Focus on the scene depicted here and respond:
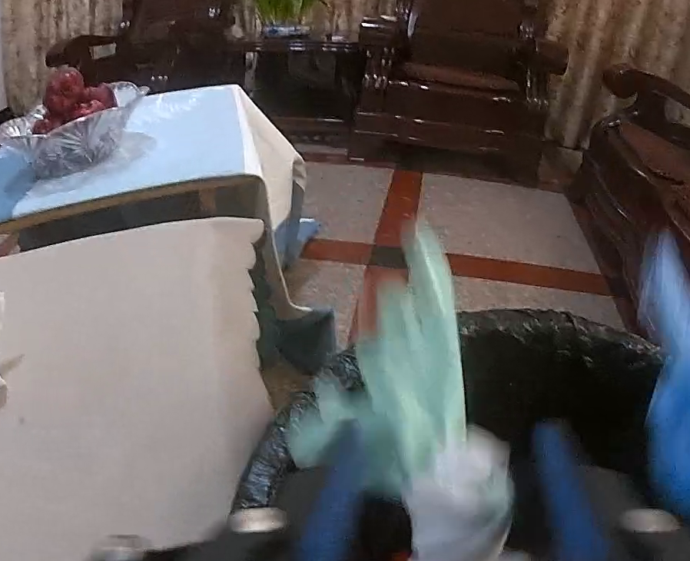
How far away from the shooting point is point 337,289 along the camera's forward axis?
120.3 cm

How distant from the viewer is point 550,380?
11.25 inches

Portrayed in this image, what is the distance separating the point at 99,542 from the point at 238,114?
73.0 cm

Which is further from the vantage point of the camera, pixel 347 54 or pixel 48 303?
pixel 347 54

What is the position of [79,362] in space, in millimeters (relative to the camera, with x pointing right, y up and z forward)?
(-194, -52, 298)

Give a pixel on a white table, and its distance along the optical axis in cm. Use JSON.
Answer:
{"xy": [89, 368], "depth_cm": 29.4}

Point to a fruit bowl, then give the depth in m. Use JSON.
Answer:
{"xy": [74, 130], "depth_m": 0.568}

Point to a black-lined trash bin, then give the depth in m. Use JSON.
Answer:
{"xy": [527, 345], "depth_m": 0.282}

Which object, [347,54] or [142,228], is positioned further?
[347,54]

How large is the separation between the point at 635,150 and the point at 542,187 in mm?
611

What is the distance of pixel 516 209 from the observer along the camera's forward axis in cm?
163.5

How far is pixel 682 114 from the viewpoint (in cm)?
144.4

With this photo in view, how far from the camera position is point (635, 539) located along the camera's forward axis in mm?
60

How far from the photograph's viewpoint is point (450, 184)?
5.843ft

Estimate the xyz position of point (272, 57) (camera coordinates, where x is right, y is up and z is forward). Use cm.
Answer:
(-41.5, 112.0, 219.7)

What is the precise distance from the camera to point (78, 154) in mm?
604

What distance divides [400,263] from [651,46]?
82.07 inches

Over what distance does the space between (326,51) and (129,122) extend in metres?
1.350

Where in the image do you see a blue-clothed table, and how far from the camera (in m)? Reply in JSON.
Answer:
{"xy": [197, 137], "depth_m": 0.685}

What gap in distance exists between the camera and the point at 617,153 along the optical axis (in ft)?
4.254

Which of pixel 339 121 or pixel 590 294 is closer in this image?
pixel 590 294

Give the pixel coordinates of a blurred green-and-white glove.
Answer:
(435, 399)
